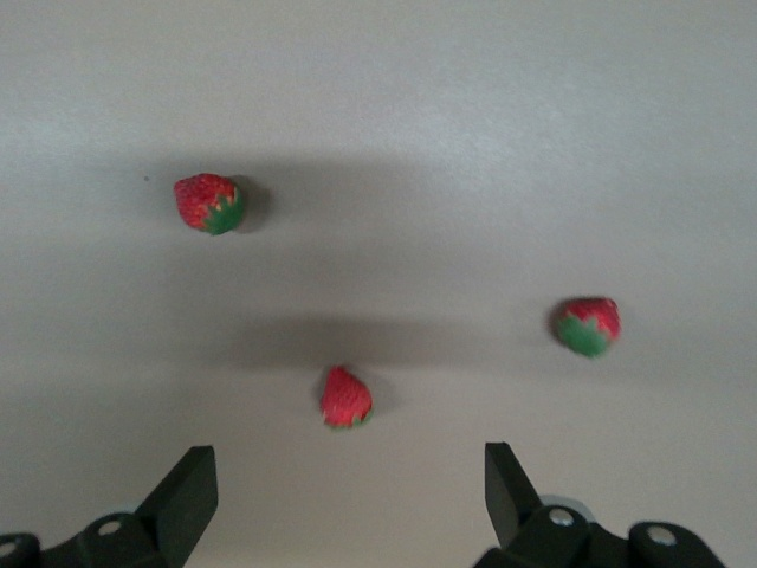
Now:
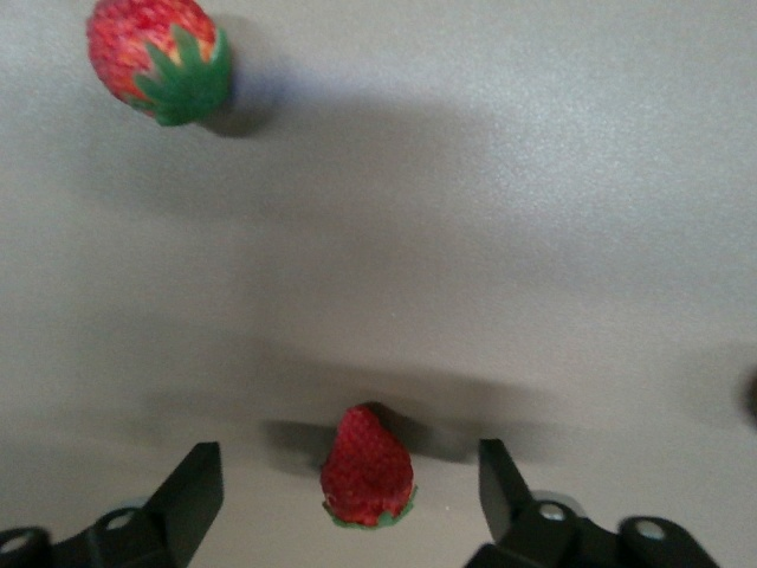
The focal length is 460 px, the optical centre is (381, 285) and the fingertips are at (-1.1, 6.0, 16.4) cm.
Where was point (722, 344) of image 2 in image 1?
[535, 297]
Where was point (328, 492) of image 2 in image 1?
[326, 411]
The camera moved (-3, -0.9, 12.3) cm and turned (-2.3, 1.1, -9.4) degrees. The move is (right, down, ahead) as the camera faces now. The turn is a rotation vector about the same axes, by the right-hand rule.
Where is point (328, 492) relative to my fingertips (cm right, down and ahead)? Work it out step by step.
Same point in image 1: (326, 411)
Lens distortion: small
With the camera's turn undone = (326, 411) rotated by (2.3, -1.1, 9.4) degrees = (299, 380)
Parallax in y = 380 - 492 = -112 px
Pixels from centre = 380 - 285 = 95 px
Depth = (focal length * move down - pixels from centre * move ahead) / parallax = (460 * (-0.9) - 95 * 12.3) / (-112) = (-414 - 1168.5) / (-112) = -1582.5 / (-112) = 14.1 cm
Right of the camera = (x - centre x) * depth / focal length = (328 - 381) * 14.1 / 460 = -1.6 cm
Down from the camera = (y - centre y) * depth / focal length = (492 - 285) * 14.1 / 460 = 6.3 cm
From the fingertips = (right, down, depth) - fingertips = (-1.6, 6.3, 14.1) - (-1.1, 6.0, 16.4) = (-0.5, 0.3, -2.3) cm
Between the fingers? yes
